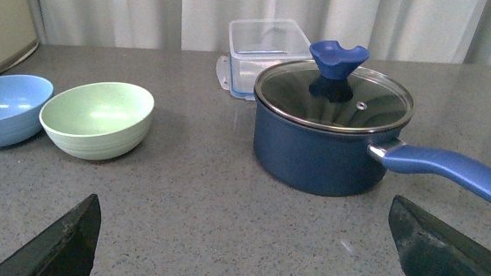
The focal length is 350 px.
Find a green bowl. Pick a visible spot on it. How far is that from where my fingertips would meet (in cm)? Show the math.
Where the fingertips would meet: at (237, 204), depth ≈ 10.0 cm
Green bowl: at (97, 121), depth ≈ 48.3 cm
Ahead = object depth − fingertip depth = 48.3 − 10.0 = 38.3 cm
Right of the fingertips ≈ -16.3 cm
Down from the fingertips ≈ -2.8 cm
Distance = √(ahead² + right² + down²) = √(38.3² + (-16.3)² + (-2.8)²) = 41.7 cm
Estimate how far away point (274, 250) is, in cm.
31.5
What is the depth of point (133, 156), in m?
0.436
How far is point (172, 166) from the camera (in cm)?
41.9
